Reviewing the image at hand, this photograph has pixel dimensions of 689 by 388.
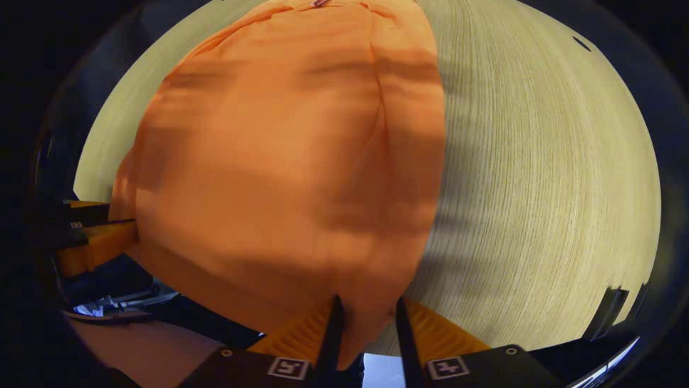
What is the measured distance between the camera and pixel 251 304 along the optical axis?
0.139 meters

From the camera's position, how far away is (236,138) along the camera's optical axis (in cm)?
15.6

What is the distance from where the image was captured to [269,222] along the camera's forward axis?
5.68 inches

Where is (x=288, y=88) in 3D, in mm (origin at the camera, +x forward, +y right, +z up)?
(157, -45, 92)

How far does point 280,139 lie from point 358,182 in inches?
2.54

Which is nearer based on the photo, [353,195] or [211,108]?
[353,195]

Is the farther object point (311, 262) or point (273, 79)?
point (273, 79)

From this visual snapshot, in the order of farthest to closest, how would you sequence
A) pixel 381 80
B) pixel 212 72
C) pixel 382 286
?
pixel 212 72 > pixel 381 80 > pixel 382 286

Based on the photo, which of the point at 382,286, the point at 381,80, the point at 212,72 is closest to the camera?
the point at 382,286

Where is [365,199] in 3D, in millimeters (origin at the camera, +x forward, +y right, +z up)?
(137, 13, -4)

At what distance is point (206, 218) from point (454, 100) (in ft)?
0.681

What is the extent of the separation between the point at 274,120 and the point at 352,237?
10.8cm

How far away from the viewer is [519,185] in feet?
0.408

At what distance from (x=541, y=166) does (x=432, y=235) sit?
0.351 ft

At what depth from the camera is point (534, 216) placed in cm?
11.9

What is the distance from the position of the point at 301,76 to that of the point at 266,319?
0.207 meters

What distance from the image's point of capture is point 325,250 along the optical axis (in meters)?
0.137

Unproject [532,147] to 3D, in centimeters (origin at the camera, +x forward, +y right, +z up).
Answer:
(12.7, 14.0, 4.3)

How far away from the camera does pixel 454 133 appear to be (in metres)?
0.137

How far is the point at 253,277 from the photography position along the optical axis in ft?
0.461

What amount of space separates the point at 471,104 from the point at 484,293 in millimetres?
152

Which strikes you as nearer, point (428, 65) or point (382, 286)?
point (382, 286)

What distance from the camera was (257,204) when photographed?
0.147 meters
